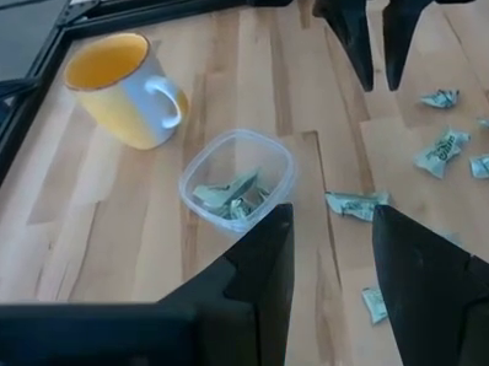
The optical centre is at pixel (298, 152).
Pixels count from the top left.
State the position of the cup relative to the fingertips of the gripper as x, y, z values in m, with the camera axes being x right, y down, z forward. (-0.163, -0.067, 0.263)
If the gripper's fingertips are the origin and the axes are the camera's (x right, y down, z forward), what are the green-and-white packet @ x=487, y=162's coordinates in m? (0.153, -0.010, 0.234)
